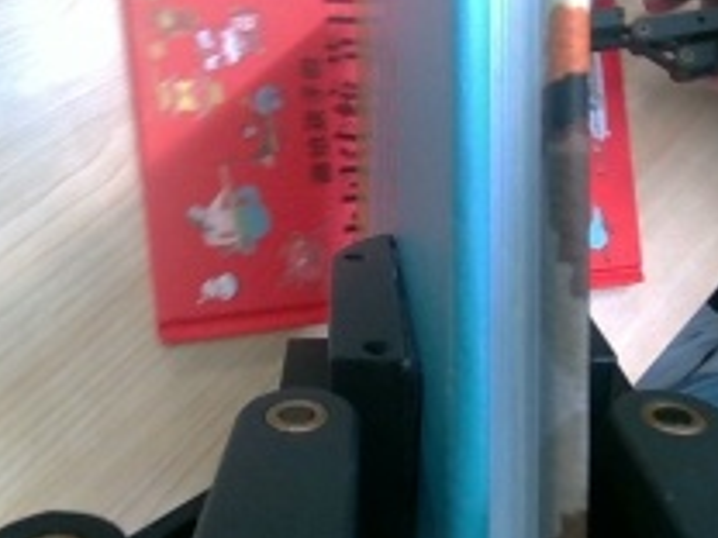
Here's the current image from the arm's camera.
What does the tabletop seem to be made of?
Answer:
It seems to be made of light wood or a wood-look material.
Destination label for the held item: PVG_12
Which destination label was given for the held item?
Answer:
The destination label is PVG_12.
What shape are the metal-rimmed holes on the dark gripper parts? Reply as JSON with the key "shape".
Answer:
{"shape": "round"}
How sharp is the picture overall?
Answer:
Somewhat blurry
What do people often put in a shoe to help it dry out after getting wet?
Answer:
Crumpled newspaper
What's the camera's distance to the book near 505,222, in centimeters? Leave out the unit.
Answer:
6
